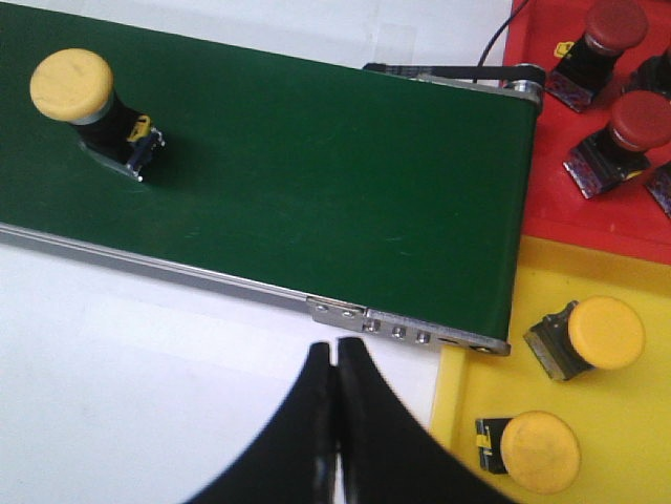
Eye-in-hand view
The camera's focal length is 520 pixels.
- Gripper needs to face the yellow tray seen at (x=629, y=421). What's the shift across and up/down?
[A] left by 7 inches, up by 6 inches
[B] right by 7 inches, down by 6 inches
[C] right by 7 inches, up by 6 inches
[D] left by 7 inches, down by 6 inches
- B
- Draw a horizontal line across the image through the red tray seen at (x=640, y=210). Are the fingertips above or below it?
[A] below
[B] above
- A
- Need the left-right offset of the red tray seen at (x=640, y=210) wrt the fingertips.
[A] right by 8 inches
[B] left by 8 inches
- A
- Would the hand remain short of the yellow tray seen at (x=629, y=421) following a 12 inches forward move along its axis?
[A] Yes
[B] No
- B
